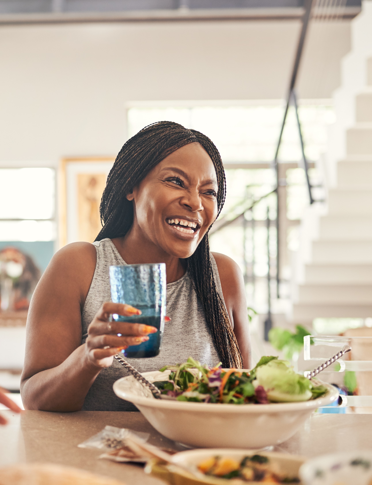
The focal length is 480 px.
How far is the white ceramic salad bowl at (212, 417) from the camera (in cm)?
67.8
